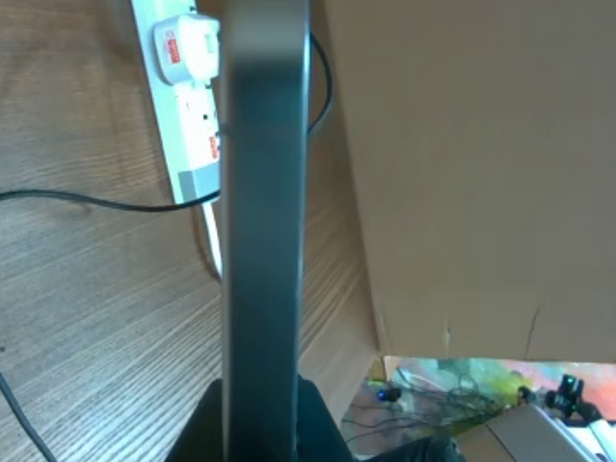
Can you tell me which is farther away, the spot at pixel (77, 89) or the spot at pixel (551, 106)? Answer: That would be the spot at pixel (551, 106).
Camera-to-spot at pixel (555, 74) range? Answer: I'd estimate 0.695 metres.
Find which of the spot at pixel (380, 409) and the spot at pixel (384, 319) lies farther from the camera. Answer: The spot at pixel (380, 409), by depth.
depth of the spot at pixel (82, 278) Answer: It's about 0.367 metres away.
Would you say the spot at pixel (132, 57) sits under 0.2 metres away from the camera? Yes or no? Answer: no
